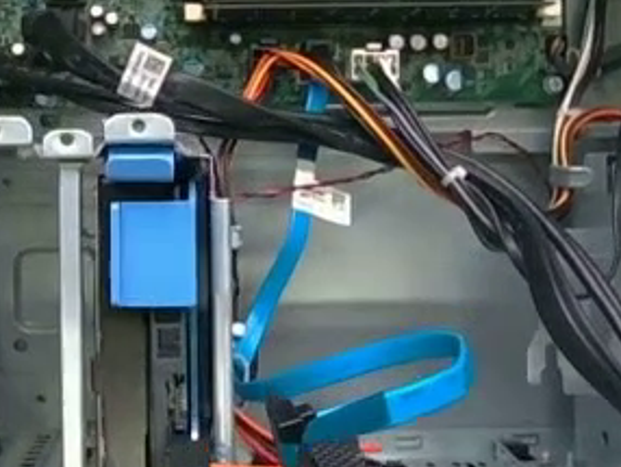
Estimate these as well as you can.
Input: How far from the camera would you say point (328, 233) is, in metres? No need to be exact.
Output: roughly 0.38 m
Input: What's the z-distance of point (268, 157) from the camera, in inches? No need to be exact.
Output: roughly 15 in
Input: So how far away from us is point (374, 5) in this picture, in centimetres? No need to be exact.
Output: roughly 34 cm
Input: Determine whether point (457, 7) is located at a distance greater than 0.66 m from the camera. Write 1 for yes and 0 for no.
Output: 0
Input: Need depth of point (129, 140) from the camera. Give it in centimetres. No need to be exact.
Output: roughly 21 cm
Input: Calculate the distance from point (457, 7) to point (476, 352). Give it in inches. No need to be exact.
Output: roughly 6 in
